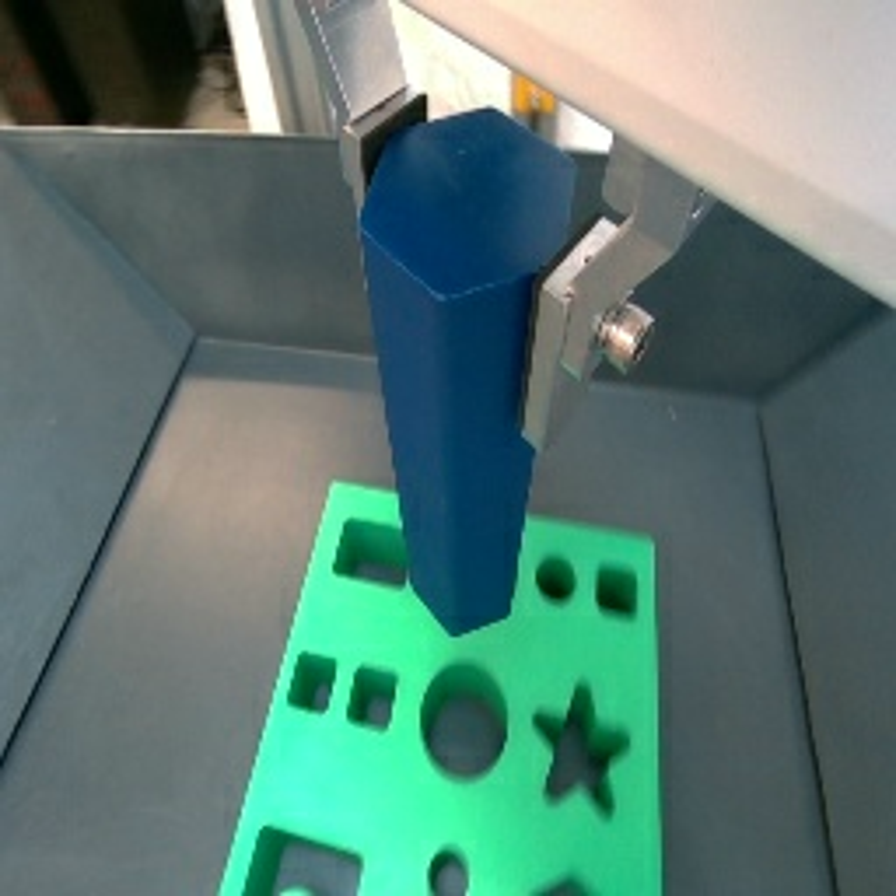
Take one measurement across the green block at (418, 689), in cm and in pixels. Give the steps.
True size ≈ 23.2 cm
Opposite edges: (278, 689), (656, 689)
Size in pixels = 656 − 278 = 378 px
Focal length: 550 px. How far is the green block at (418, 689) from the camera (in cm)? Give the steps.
Depth = focal length × true size / size in pixels = 550 × 23.2 / 378 = 33.8 cm
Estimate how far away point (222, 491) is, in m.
0.47
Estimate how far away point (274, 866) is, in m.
0.33
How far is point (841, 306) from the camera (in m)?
0.41
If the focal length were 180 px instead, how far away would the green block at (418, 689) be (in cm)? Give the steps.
Depth = focal length × true size / size in pixels = 180 × 23.2 / 378 = 11.0 cm
